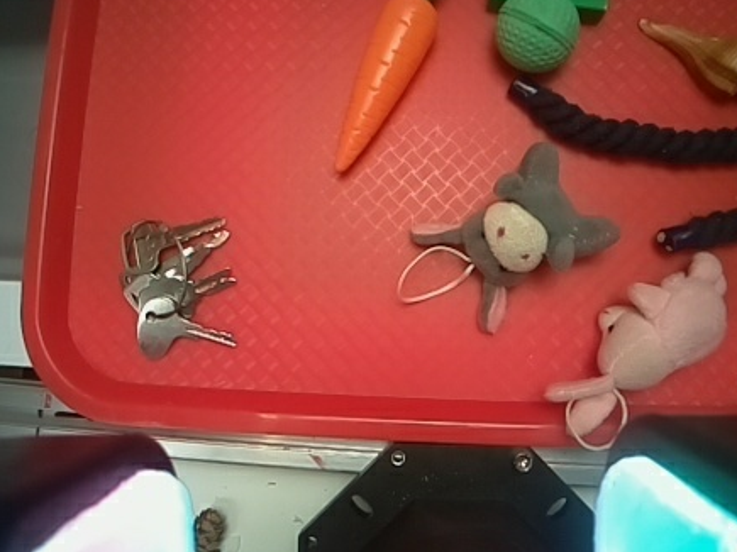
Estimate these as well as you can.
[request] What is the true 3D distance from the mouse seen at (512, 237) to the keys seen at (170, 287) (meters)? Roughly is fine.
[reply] Straight-line distance, the mouse seen at (512, 237) to the keys seen at (170, 287): 0.18 meters.
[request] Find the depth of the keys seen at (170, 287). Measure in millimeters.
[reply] In this image, the depth of the keys seen at (170, 287) is roughly 297 millimeters.
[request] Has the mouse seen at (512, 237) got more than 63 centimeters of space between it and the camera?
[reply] No
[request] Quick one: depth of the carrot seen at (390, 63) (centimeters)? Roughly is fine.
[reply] From the lens, the carrot seen at (390, 63) is about 29 centimeters away.
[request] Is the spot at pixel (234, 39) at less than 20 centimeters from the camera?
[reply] No
